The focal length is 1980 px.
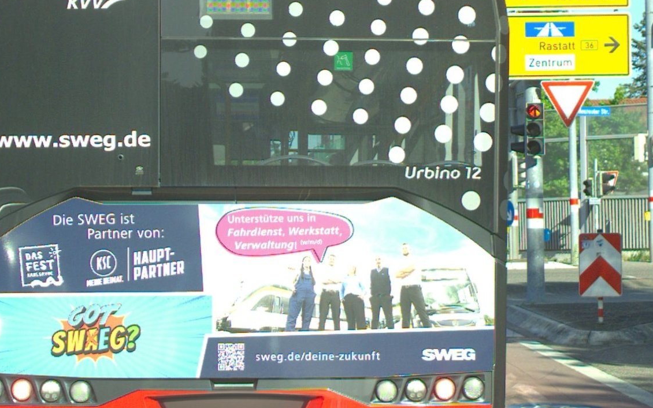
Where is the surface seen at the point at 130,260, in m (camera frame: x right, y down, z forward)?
(-0.89, 0.25, 9.01)

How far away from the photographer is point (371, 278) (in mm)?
9104

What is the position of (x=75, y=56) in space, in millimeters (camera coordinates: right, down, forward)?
(-1145, -669, 9022)

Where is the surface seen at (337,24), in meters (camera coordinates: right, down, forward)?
(0.05, -0.81, 9.08)

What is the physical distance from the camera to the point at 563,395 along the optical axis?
658 inches

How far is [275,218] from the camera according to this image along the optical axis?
925 cm

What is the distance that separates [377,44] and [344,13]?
0.67ft

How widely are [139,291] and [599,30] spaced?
74.1ft

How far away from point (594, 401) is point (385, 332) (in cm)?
740

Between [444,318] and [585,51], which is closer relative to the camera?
[444,318]

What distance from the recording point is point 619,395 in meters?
16.6

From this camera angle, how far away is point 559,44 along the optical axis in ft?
101

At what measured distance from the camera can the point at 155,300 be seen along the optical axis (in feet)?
29.5

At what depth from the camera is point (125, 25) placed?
9013 millimetres

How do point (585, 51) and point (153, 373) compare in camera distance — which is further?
point (585, 51)

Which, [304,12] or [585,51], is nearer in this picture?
[304,12]

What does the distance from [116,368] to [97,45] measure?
4.82 ft

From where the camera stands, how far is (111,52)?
356 inches

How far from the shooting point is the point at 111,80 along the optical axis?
353 inches

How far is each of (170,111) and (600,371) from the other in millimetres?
10830

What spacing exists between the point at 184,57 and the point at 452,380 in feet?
6.31
